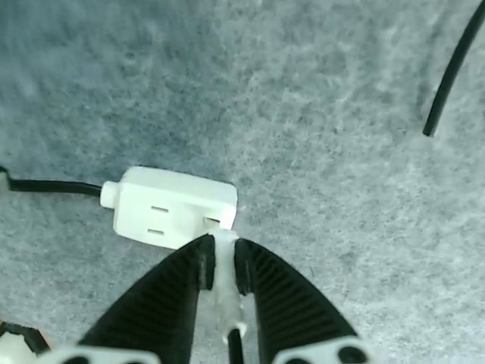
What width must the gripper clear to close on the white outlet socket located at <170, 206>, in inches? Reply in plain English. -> 1.2 in, roughly.
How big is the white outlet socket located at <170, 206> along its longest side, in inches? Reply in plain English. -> 2.2 in end to end.
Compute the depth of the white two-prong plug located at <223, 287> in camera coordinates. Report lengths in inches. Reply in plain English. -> Depth: 4.4 in.
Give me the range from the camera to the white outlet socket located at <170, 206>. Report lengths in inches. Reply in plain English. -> It's roughly 5.4 in from the lens.
